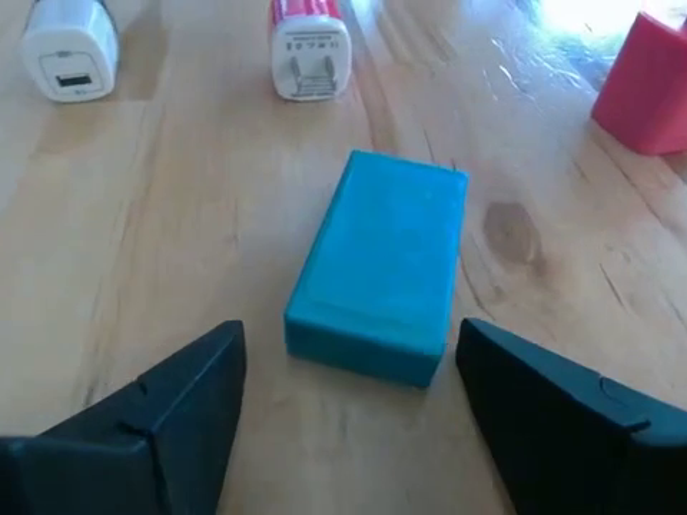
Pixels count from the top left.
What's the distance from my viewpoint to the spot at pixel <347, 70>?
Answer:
about 16.9 cm
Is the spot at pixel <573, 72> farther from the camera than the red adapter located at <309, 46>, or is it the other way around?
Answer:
the spot at pixel <573, 72>
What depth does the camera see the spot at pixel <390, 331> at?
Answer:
about 9.3 cm
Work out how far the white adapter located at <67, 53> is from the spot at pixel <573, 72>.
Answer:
about 19.7 cm
